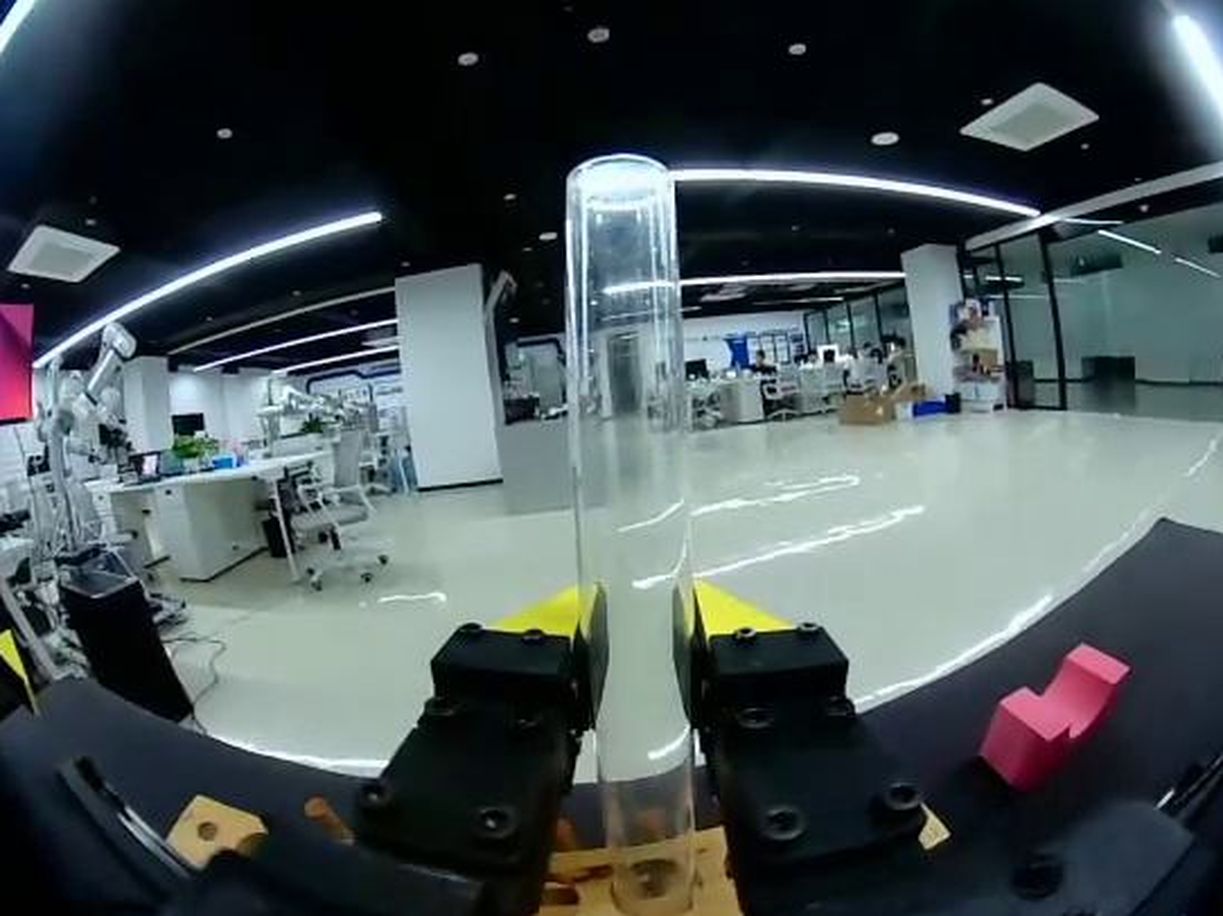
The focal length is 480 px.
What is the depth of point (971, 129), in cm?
269.0
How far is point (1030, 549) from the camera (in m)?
1.760
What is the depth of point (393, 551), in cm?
285.1
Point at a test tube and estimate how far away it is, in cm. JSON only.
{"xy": [626, 316], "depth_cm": 8.2}
